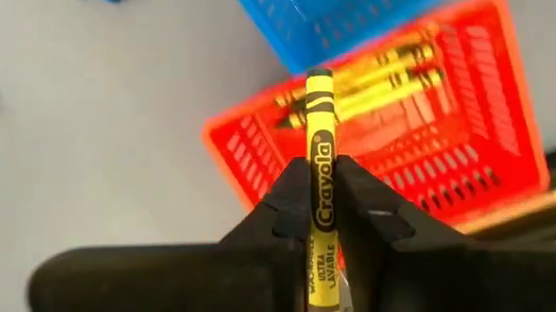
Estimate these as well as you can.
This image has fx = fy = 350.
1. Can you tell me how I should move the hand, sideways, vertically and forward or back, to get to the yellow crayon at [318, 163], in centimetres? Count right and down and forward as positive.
-0.1, -0.9, -0.8
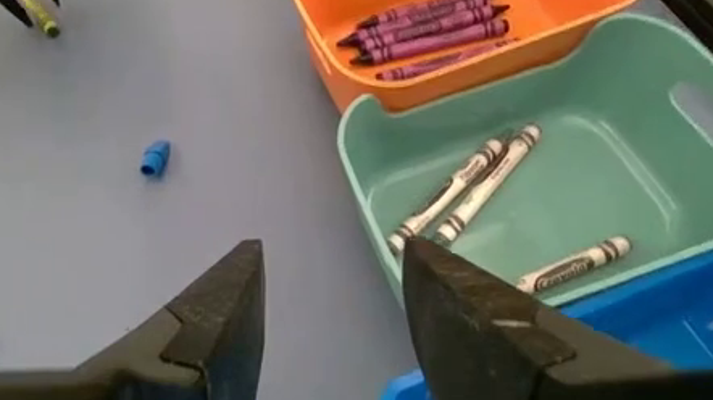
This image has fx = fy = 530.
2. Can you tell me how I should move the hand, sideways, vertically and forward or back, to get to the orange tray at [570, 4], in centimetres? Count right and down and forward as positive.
14.6, -4.5, 20.3
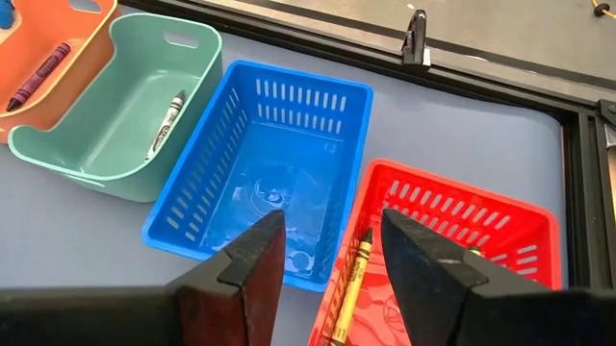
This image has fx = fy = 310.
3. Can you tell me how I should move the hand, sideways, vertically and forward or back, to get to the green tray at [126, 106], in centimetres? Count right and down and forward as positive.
-17.6, -1.2, 19.1
